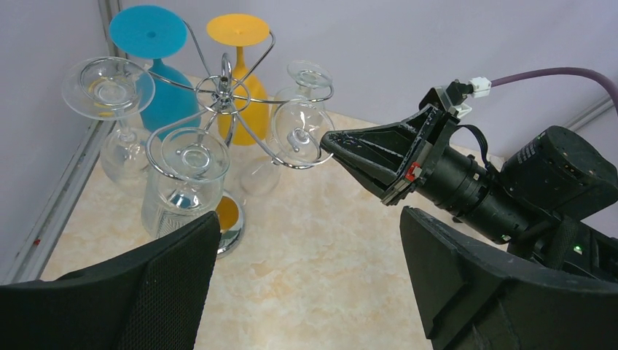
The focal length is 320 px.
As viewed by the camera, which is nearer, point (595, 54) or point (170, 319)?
point (170, 319)

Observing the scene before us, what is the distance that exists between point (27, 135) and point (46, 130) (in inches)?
1.94

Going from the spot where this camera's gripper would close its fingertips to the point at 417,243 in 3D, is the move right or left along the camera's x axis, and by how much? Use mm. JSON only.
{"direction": "right", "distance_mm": 42}

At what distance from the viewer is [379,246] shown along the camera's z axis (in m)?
0.686

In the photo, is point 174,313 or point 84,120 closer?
point 174,313

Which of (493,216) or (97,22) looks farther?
(97,22)

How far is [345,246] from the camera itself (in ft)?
2.156

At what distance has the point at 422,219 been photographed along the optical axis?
0.126m

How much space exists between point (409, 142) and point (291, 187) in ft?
1.343

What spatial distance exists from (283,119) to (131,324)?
0.814ft

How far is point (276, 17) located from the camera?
2.185 ft

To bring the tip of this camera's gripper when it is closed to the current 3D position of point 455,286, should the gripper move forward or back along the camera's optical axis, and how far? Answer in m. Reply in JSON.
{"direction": "back", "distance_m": 0.055}

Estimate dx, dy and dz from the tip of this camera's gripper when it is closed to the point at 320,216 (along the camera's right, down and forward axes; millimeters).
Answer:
(13, 69, 528)

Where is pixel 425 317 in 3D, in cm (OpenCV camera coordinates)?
(4.2, 5.4, 11.9)

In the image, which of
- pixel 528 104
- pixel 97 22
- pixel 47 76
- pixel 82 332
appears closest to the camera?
pixel 82 332

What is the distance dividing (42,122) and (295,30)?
0.498 m

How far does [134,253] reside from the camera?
0.094 metres

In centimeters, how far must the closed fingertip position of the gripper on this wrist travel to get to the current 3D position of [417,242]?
4.8

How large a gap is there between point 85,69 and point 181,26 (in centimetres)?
11.4

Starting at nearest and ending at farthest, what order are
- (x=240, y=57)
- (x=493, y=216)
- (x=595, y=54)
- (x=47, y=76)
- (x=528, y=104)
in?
1. (x=493, y=216)
2. (x=240, y=57)
3. (x=47, y=76)
4. (x=595, y=54)
5. (x=528, y=104)

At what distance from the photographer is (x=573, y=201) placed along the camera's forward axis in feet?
0.839

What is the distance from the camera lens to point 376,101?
0.857 m

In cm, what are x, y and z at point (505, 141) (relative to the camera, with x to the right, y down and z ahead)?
(60.4, -10.7, 98.7)

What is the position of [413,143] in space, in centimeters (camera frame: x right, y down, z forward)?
(9.5, -3.0, 30.1)

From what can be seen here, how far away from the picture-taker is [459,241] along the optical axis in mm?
101

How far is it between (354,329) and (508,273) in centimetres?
55.6

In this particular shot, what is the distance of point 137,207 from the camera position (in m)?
0.558
